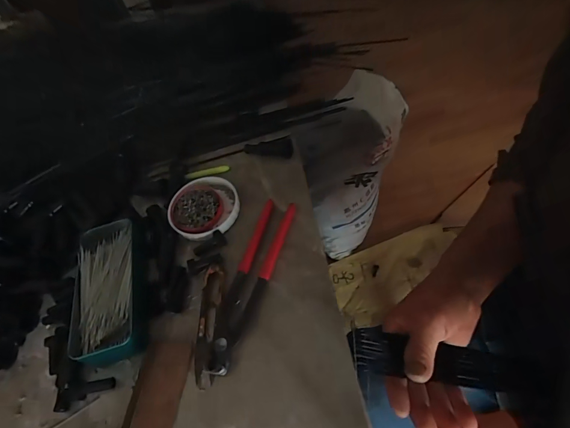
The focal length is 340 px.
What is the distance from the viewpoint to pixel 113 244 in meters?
0.41

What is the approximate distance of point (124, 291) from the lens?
0.35 metres

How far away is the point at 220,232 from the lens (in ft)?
1.32

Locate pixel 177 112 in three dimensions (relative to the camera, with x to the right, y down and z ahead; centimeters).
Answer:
(-16.2, -15.3, 50.6)

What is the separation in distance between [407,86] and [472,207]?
621 millimetres

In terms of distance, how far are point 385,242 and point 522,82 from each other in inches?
45.00

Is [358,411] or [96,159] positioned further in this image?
[96,159]

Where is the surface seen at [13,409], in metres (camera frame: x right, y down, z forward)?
(-0.271, 0.195, 0.336)

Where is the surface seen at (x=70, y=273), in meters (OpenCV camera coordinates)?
(-0.261, 0.073, 0.408)

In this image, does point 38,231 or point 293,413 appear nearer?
point 293,413

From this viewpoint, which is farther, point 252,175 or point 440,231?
point 440,231

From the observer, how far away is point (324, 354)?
0.31 m

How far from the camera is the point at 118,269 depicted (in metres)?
0.37

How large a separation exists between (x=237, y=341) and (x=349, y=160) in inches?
25.49

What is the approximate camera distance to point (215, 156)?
1.610 ft

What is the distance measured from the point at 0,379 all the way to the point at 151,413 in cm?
19.0

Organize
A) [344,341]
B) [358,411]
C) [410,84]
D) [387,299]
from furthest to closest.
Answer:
[410,84]
[387,299]
[344,341]
[358,411]

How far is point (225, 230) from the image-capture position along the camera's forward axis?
1.345ft

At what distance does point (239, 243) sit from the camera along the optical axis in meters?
0.40

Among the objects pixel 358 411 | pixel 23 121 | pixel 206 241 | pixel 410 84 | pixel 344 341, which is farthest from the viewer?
pixel 410 84

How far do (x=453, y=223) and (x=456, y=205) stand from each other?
116mm

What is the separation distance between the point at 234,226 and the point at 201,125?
19.1 cm

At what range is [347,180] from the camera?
3.180ft
